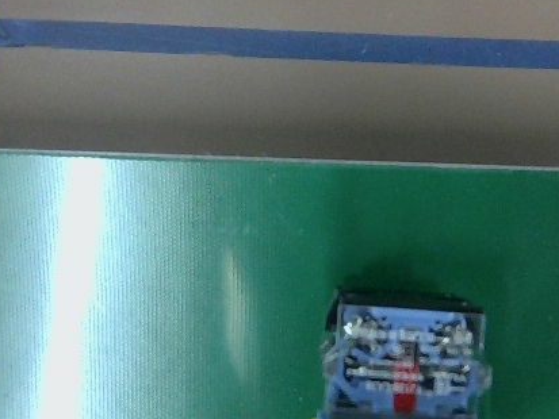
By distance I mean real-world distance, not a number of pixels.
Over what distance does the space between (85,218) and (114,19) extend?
0.097 meters

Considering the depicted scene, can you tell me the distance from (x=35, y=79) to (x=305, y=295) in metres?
0.142

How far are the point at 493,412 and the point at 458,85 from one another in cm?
12.0

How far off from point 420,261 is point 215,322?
0.193ft

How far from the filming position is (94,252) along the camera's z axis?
177 mm

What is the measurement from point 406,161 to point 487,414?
0.330 ft

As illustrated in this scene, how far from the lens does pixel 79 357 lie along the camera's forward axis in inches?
7.08

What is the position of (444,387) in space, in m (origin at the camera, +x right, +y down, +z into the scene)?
(0.038, 0.041, 0.140)

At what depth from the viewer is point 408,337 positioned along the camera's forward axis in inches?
5.63

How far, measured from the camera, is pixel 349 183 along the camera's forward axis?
0.550 ft

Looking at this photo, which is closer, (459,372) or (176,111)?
(459,372)

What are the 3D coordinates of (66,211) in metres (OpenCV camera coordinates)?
(-0.057, 0.001, 0.177)

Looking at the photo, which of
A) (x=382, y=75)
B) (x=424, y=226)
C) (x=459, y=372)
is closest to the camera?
(x=459, y=372)

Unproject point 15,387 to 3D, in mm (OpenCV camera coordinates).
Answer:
(-74, 50, 182)

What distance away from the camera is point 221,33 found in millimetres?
238

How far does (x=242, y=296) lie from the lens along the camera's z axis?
17.4 centimetres

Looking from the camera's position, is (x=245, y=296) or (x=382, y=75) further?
(x=382, y=75)

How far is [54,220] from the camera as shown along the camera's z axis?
178 millimetres

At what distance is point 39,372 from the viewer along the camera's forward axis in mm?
181

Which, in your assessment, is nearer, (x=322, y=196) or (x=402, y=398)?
(x=402, y=398)

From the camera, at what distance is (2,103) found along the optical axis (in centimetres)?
24.8

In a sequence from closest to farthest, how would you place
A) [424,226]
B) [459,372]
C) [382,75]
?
[459,372] < [424,226] < [382,75]
